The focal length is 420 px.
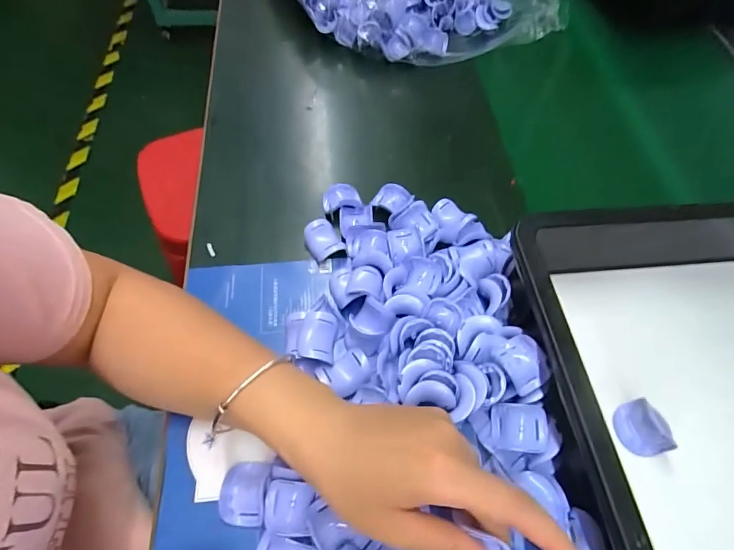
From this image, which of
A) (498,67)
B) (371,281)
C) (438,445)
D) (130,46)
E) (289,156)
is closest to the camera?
(438,445)

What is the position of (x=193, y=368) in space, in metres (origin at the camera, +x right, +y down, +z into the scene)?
(-0.119, 0.064, 0.291)

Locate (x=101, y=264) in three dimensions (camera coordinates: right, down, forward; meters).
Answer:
(-0.194, -0.007, 0.310)

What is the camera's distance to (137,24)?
1.641 m

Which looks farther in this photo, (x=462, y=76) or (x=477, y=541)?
(x=462, y=76)

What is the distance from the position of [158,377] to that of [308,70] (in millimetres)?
455

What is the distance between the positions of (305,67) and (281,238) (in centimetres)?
24.9

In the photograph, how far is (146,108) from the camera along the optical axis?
70.00 inches

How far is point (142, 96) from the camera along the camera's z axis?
69.22 inches

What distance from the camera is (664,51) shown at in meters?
0.638

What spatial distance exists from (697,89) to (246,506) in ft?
2.689

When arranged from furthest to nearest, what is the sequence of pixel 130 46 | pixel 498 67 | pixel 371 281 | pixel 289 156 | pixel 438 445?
pixel 130 46
pixel 498 67
pixel 289 156
pixel 371 281
pixel 438 445

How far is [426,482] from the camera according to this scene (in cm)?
20.2

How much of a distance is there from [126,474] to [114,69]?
186.2 centimetres

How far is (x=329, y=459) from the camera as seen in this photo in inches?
8.81

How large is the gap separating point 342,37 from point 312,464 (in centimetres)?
50.6

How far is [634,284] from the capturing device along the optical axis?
381mm

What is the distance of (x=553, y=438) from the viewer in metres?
0.287

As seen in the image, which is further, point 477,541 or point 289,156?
point 289,156

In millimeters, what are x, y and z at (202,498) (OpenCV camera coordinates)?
(-112, 152, 289)

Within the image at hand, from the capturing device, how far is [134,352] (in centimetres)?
29.1

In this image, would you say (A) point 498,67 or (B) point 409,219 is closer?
(B) point 409,219
